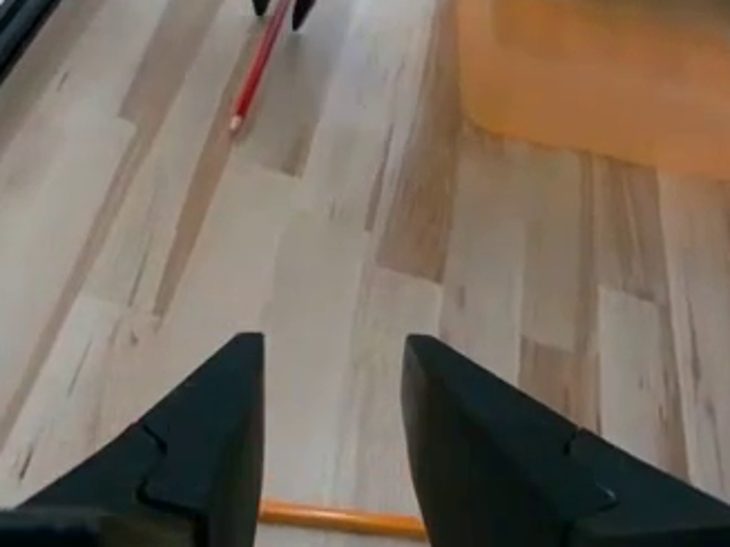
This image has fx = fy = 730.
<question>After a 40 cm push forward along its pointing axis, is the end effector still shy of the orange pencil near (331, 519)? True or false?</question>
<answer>False</answer>
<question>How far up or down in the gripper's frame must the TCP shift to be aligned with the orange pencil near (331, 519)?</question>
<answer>Down by 16.0 cm</answer>
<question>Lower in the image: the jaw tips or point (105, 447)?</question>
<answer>Point (105, 447)</answer>
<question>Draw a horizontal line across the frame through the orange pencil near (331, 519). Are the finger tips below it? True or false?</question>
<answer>False</answer>
